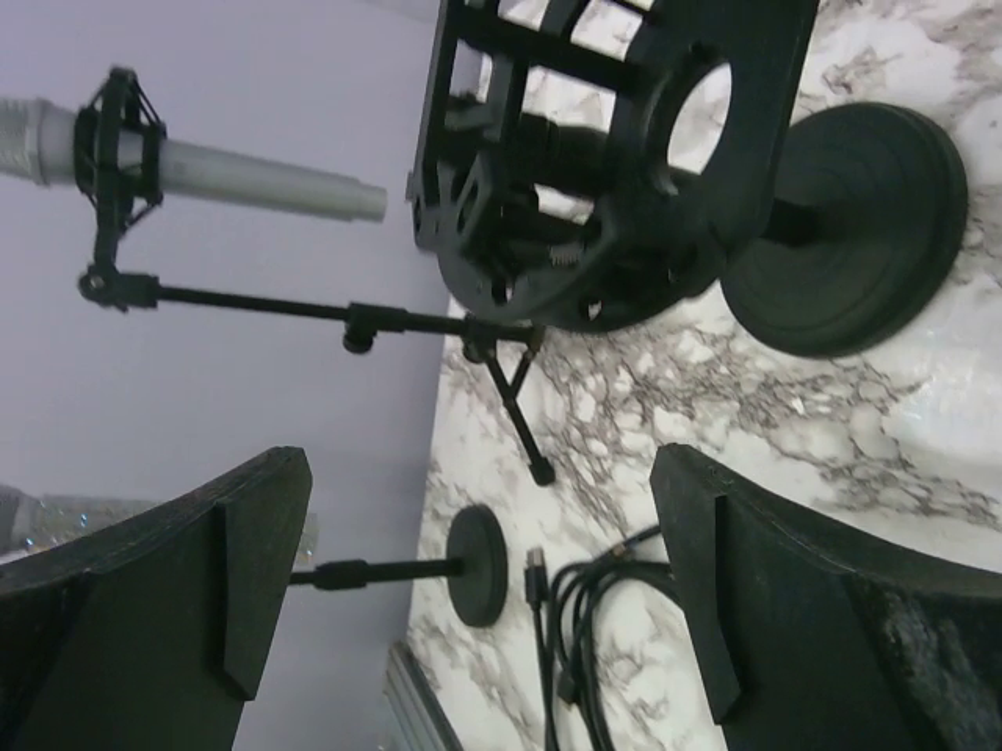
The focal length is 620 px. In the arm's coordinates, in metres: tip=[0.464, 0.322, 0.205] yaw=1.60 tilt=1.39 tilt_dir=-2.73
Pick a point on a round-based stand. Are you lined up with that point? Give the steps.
Round-based stand: at (879, 171)
Going straight down, the gripper lands at: (928, 487)
Offset right in the picture ~ 0.018 m (measured in the arm's xy plane; from this camera angle, the point appears left of the landing spot)
Offset up in the picture ~ 0.121 m
Picture right, in the arm's axes = (cos(yaw), sin(yaw)) = (cos(1.60), sin(1.60)) = (-0.029, 1.000)
Picture up, in the arm's axes = (-sin(yaw), cos(yaw)) = (-1.000, -0.029)
Move = offset right * picture right + offset up * picture up = 0.018 * (-0.029, 1.000) + 0.121 * (-1.000, -0.029) = (-0.122, 0.014) m
Target = tip + move = (0.464, 0.322) + (-0.122, 0.014) = (0.342, 0.336) m
Length of the move = sqrt((-0.122)**2 + 0.014**2) = 0.123 m
Lined up (within 0.02 m)? 0.123 >= 0.02, so no
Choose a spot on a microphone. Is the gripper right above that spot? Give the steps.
Microphone: at (39, 133)
Going straight down, the gripper lands at: (928, 487)
Offset right in the picture ~ -0.235 m
Offset up in the picture ~ 0.205 m
Picture right, in the arm's axes = (cos(yaw), sin(yaw)) = (cos(1.60), sin(1.60)) = (-0.029, 1.000)
Picture up, in the arm's axes = (-sin(yaw), cos(yaw)) = (-1.000, -0.029)
Move = offset right * picture right + offset up * picture up = -0.235 * (-0.029, 1.000) + 0.205 * (-1.000, -0.029) = (-0.198, -0.241) m
Target = tip + move = (0.464, 0.322) + (-0.198, -0.241) = (0.266, 0.081) m
Length of the move = sqrt((-0.198)**2 + (-0.241)**2) = 0.312 m
Lined up (within 0.02 m)? 0.312 >= 0.02, so no
